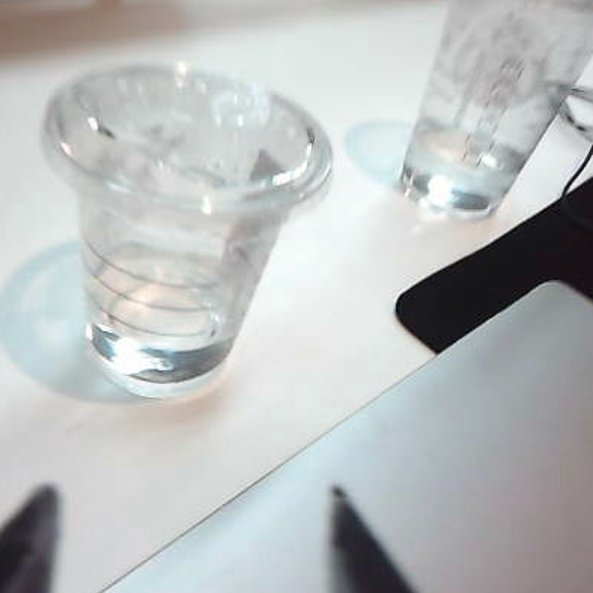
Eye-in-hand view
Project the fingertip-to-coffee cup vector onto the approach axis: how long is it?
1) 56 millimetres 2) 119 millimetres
2
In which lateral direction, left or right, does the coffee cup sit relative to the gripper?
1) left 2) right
1
